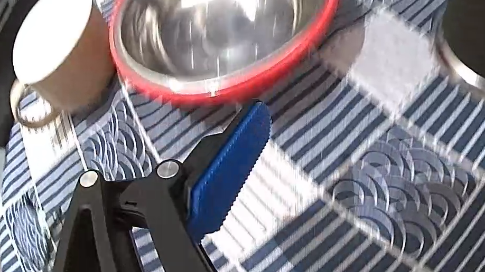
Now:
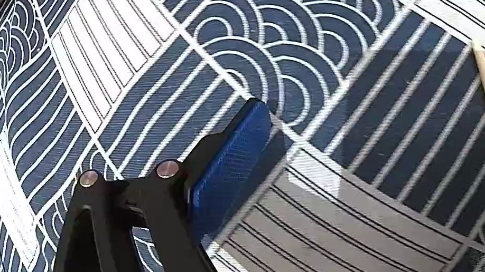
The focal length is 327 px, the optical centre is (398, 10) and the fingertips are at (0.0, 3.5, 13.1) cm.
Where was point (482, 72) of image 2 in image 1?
out of view
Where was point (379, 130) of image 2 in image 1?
[467, 258]
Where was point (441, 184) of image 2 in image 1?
out of view
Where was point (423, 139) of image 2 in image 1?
out of view
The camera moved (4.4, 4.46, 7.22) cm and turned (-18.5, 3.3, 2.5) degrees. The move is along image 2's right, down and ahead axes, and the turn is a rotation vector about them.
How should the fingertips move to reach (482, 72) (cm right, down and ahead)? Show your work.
In image 1: out of view, so can't triangulate
Depth ≈ 13.2 cm
Right of the camera = (x − centre x) × depth ÷ focal length = (482 − 398) × 13.2 ÷ 327 = 3.4 cm
Down from the camera = (y − centre y) × depth ÷ focal length = (72 − 10) × 13.2 ÷ 327 = 2.5 cm
Offset = (right, down, depth) − fingertips = (3.4, 2.5, 13.2) − (0.0, 3.5, 13.1) = (3.4, -1.0, 0.1) cm
Between the fingers? maybe
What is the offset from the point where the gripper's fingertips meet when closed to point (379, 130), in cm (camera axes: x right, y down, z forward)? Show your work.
In image 1: (467, 258)
Lens distortion: too large to triangulate
Depth ≈ 11.8 cm
Right of the camera ≈ -0.7 cm
Down from the camera ≈ 4.6 cm
Offset = (right, down, depth) − fingertips = (-0.7, 4.6, 11.8) − (0.0, 3.5, 13.1) = (-0.7, 1.1, -1.3) cm
Between the fingers? yes
